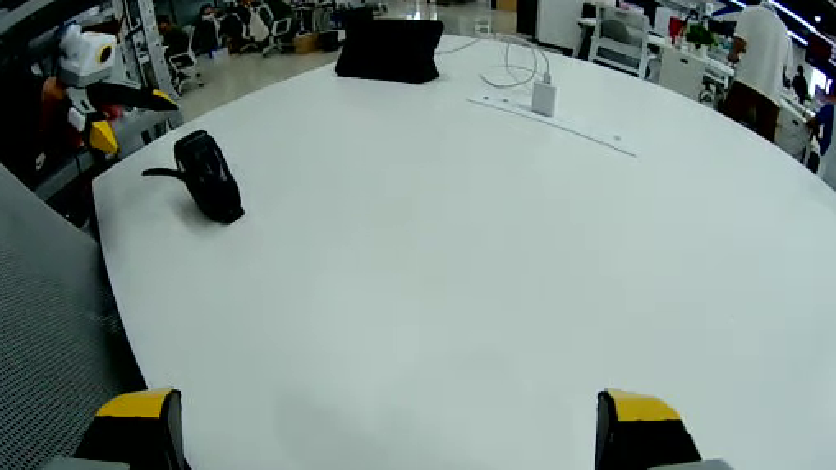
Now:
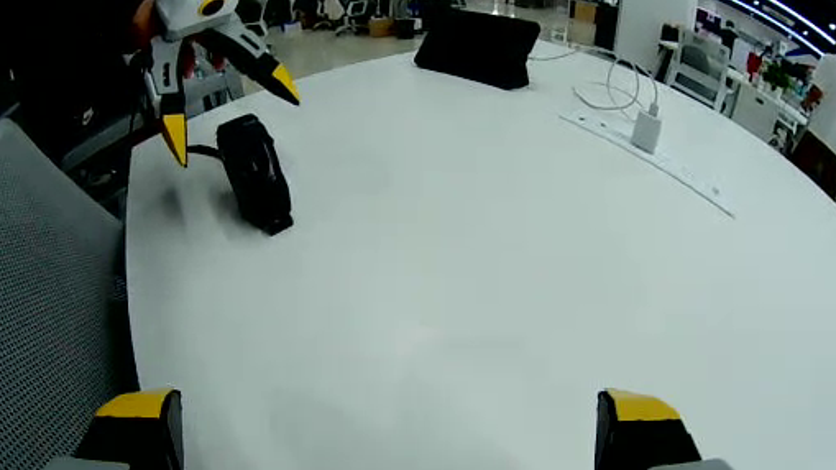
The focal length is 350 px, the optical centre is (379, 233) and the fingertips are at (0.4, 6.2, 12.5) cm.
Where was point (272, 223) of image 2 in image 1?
[227, 215]
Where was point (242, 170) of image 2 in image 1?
[199, 175]
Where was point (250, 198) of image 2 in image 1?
[208, 197]
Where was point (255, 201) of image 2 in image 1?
[210, 199]
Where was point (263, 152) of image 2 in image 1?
[214, 157]
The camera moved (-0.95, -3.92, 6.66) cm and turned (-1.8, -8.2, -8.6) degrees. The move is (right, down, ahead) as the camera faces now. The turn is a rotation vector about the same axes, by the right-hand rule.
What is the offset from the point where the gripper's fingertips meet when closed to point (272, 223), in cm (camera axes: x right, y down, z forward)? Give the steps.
In image 1: (227, 215)
Lens distortion: small
Without the rotation = (227, 215) rotated by (1.8, 8.2, 8.6) degrees = (288, 187)
Shift in y = 187 − 223 = -36 px
Pixels from centre = 187 − 233 = -46 px
Depth = (focal length × move down − pixels from centre × move ahead) ÷ shift = (350 × (-3.92) − (-46) × 6.66) ÷ (-36) = (-1372 − (-306.36)) ÷ (-36) = -1065.64 ÷ (-36) = 29.6 cm
Right of the camera ≈ -9.4 cm
Down from the camera ≈ -0.9 cm
Offset = (right, down, depth) − fingertips = (-9.4, -0.9, 29.6) − (0.4, 6.2, 12.5) = (-9.8, -7.1, 17.1) cm
Between the fingers? no
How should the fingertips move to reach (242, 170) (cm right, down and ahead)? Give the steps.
In image 1: (199, 175)
Lens distortion: too large to triangulate
Estimated depth ≈ 27.5 cm
Right of the camera ≈ -11.5 cm
Down from the camera ≈ -5.4 cm
Offset = (right, down, depth) − fingertips = (-11.5, -5.4, 27.5) − (0.4, 6.2, 12.5) = (-11.9, -11.6, 15.0) cm
Between the fingers? no
